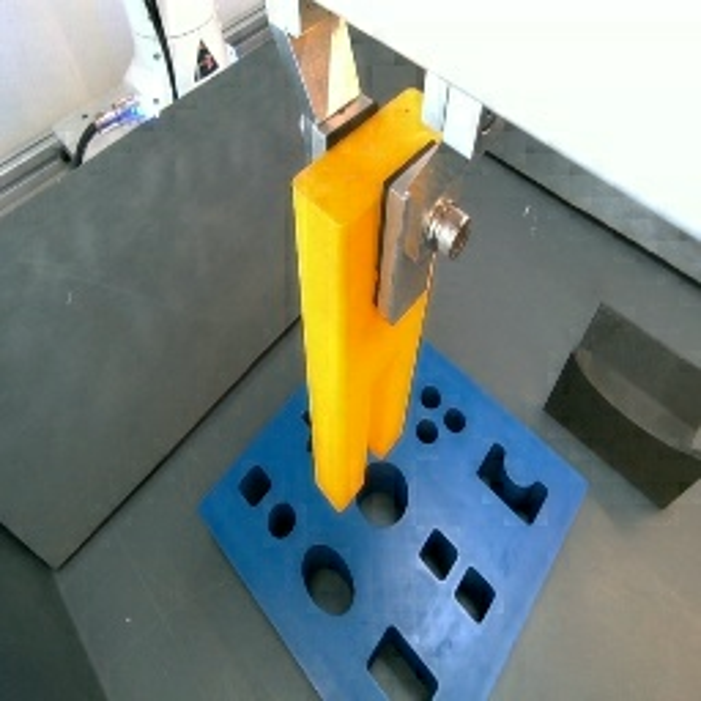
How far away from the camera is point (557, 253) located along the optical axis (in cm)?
52.7

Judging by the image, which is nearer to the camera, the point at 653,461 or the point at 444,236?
the point at 444,236

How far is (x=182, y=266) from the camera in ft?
1.35

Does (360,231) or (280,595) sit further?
(280,595)

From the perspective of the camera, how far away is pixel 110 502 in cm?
39.4

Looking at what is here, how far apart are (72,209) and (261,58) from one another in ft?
0.70

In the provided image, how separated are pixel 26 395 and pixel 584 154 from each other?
416mm

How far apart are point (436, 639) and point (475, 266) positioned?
0.33 metres

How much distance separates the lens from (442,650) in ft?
0.97

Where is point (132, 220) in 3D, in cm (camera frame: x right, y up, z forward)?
(-18.9, 9.0, 38.5)

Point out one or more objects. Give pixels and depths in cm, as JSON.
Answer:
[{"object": "blue block", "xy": [414, 538], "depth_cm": 33.1}]

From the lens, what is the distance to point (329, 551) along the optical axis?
0.34m

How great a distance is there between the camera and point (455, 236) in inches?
4.43

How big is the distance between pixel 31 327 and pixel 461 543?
36.7 cm

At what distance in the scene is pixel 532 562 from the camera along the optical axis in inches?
12.59

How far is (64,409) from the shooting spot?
1.206 ft

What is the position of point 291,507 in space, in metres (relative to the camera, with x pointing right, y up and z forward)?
(-0.041, -0.094, 0.347)
